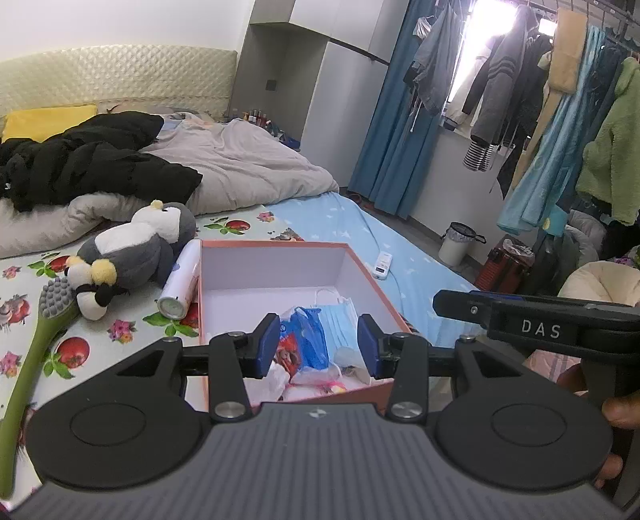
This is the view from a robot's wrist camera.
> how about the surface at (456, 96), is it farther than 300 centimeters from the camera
no
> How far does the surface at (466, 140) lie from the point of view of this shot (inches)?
I'd estimate 79 inches.
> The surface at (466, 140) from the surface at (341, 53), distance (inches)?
Close to 45 inches.
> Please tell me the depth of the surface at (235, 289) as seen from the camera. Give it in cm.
60 centimeters.
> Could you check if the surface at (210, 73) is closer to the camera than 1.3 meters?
no
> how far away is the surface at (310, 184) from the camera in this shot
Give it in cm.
The surface at (310, 184) sits about 109 centimeters away.
